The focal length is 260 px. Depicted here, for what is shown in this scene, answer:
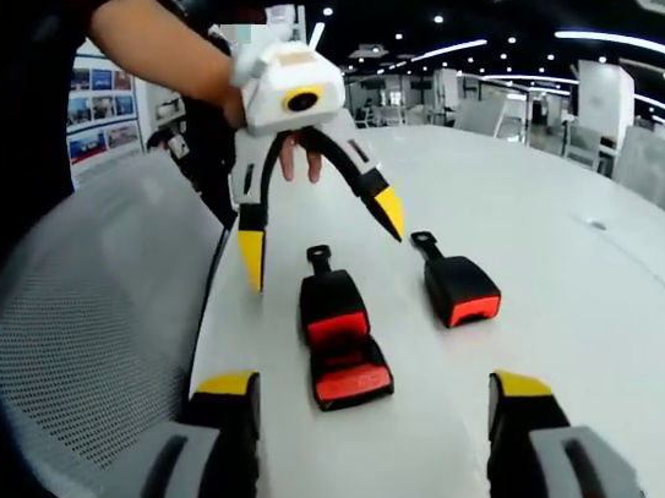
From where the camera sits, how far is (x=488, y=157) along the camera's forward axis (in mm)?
665

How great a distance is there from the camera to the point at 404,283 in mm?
236

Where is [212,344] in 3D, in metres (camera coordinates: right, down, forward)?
(-0.110, 0.083, 0.203)

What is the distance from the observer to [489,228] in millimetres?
300

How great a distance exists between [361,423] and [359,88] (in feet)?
20.565

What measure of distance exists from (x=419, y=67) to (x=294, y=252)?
659.5cm

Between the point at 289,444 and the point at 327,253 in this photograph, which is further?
the point at 327,253

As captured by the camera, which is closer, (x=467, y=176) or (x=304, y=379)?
(x=304, y=379)

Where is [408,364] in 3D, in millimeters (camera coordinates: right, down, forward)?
(52, 80, 162)

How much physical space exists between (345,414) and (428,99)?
21.286 feet

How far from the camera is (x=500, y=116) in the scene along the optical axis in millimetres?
1038

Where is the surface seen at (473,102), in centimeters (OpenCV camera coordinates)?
(88.0, -98.5, 130.6)

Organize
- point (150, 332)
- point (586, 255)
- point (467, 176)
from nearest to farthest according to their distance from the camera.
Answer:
point (150, 332), point (586, 255), point (467, 176)

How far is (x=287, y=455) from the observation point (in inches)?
4.59

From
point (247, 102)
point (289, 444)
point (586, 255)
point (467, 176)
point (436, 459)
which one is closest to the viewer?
point (436, 459)

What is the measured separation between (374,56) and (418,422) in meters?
6.593

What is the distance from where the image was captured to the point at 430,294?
209 millimetres

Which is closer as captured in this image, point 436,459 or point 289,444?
point 436,459

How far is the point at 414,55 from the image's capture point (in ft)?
15.211

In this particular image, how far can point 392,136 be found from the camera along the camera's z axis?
1.124 meters

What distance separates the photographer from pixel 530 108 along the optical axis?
393.3cm

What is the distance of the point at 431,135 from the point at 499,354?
1.186 metres

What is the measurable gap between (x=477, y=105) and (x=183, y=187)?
167.0 cm
